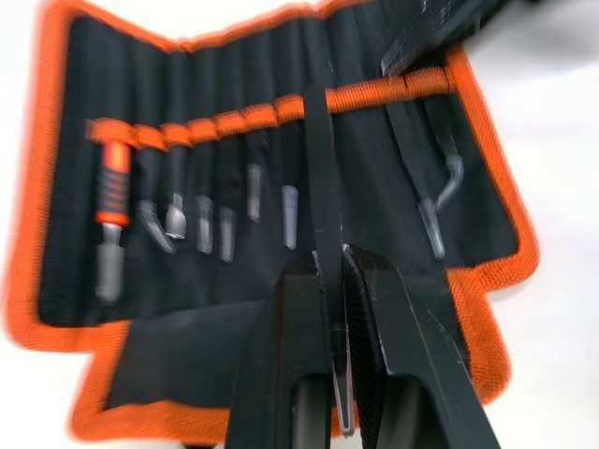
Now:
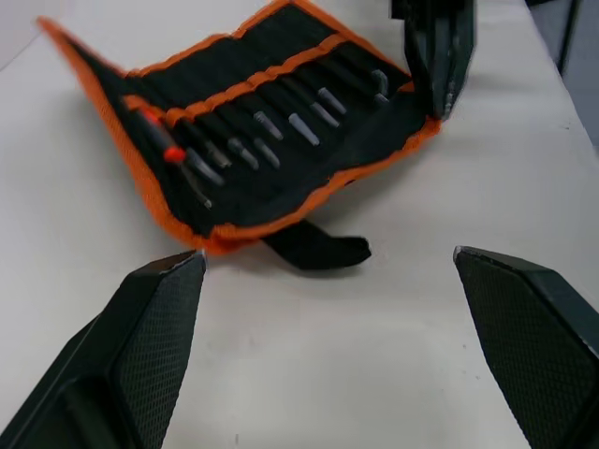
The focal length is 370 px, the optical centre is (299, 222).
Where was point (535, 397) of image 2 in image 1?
on the gripper
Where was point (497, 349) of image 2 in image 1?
on the gripper
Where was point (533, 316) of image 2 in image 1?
on the gripper
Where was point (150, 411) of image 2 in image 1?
on the gripper
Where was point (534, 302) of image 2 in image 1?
on the gripper
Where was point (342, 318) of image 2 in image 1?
out of view
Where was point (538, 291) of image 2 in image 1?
on the gripper
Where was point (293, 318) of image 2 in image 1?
out of view
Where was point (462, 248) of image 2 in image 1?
on the gripper
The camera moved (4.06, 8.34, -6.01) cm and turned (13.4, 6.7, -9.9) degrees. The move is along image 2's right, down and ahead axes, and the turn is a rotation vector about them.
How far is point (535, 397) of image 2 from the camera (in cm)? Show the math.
In image 1: it moves with the camera, so can't triangulate
Estimated depth ~ 6.8 cm
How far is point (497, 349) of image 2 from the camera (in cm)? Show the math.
In image 1: it moves with the camera, so can't triangulate
Estimated depth ~ 8.1 cm
